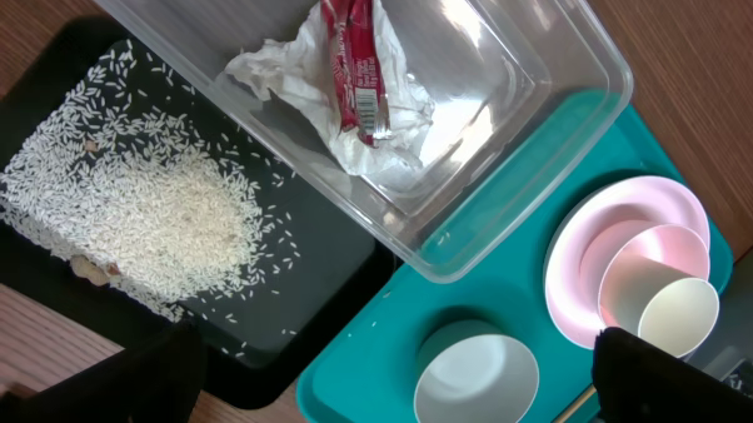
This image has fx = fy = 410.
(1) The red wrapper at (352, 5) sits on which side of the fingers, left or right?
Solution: Left, judging by the image.
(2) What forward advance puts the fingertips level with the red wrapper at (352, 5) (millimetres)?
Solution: That'd be 226 mm.
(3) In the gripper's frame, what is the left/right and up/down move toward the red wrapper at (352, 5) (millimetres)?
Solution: Shift 33 mm left and 69 mm up.
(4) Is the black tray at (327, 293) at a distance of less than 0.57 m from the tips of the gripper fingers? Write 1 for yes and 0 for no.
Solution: 1
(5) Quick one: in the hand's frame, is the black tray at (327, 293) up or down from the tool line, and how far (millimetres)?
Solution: Move 162 mm down.
